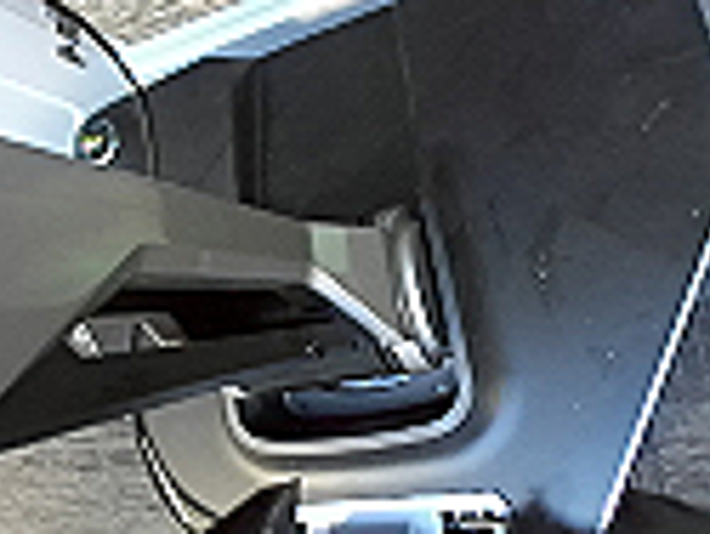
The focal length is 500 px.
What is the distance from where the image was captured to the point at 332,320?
28.5cm

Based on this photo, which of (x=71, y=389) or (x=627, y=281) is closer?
(x=71, y=389)

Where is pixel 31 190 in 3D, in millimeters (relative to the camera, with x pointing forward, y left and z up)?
(123, 79, 19)

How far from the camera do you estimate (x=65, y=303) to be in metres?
0.124

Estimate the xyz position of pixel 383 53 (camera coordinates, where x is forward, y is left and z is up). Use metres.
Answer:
(0.511, -0.030, 0.220)

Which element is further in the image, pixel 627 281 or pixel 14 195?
pixel 627 281

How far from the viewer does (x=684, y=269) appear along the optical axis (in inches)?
13.39

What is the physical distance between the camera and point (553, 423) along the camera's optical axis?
0.356 m

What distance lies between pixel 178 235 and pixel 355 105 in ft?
1.244

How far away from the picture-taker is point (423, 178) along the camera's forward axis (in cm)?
42.3

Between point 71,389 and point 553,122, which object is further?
point 553,122

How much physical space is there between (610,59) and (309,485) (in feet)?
1.392

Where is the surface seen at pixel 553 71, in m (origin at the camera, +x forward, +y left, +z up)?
(0.400, -0.163, 0.160)

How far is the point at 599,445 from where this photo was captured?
343 mm

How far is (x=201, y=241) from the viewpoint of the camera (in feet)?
0.587

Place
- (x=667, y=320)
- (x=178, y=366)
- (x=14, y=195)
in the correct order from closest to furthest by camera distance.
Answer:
(x=14, y=195) → (x=178, y=366) → (x=667, y=320)

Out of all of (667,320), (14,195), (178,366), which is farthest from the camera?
(667,320)

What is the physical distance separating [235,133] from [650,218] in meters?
0.394

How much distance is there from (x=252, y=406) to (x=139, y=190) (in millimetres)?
331

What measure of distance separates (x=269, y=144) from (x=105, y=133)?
7.75 inches

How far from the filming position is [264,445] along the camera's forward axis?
1.372 feet

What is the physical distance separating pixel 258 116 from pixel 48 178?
448 mm

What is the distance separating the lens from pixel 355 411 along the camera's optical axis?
0.454 metres
